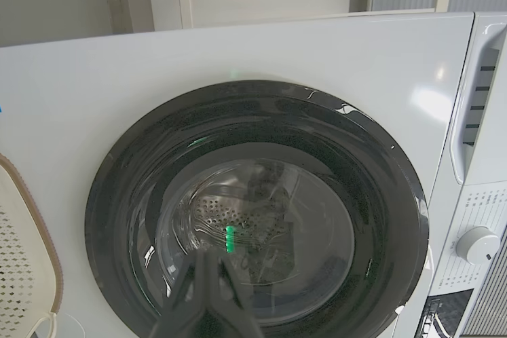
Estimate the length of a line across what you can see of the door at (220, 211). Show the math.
True size ≈ 44.0 cm
Endpoints: (94, 180), (424, 262)
Apparent size = √((424 − 94)² + (262 − 180)²) = 340 px
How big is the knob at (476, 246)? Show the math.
True size ≈ 5.2 cm
Endpoints: (466, 261), (489, 229)
Apparent size = √((489 − 466)² + (261 − 229)²) = 39 px
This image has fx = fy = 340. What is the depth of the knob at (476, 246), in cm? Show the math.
Depth = focal length × true size / apparent size = 340 × 5.2 / 39 = 45.3 cm
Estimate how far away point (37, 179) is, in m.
0.468
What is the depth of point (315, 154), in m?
0.407
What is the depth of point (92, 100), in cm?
40.4
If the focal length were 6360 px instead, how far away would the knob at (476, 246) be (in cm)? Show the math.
Depth = focal length × true size / apparent size = 6360 × 5.2 / 39 = 848.0 cm
